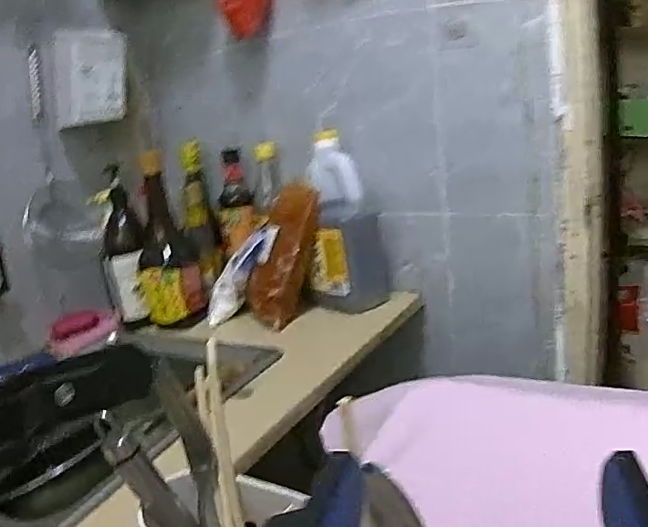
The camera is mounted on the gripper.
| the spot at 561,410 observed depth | 423 mm |
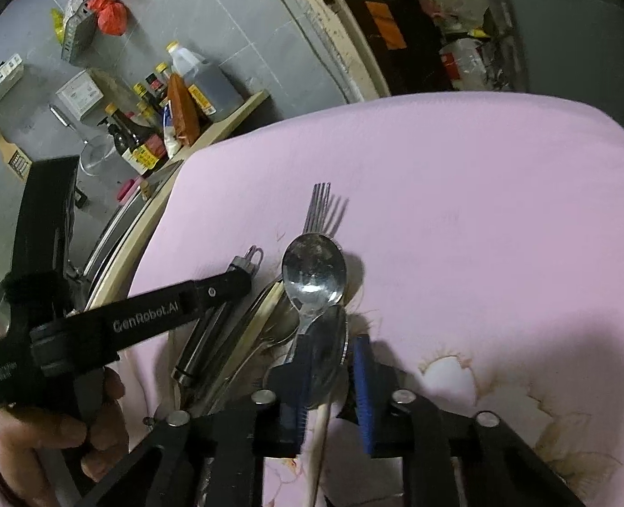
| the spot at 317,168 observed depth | 211 mm |
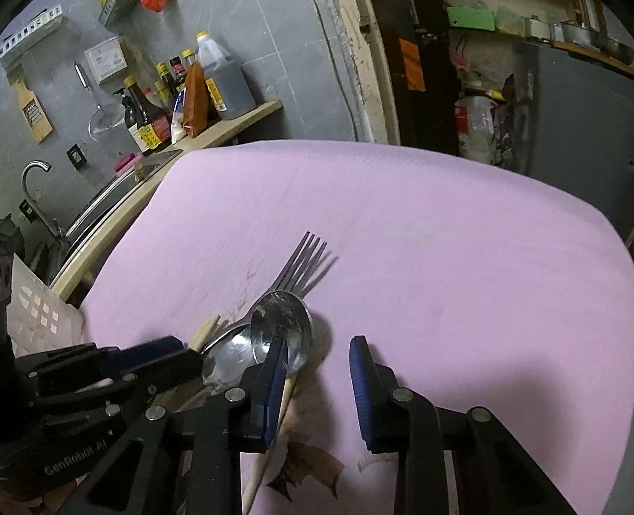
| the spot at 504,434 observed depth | 51 mm |
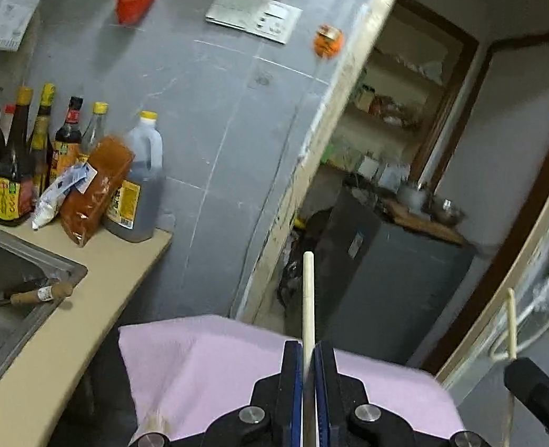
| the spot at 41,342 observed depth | 316 mm |
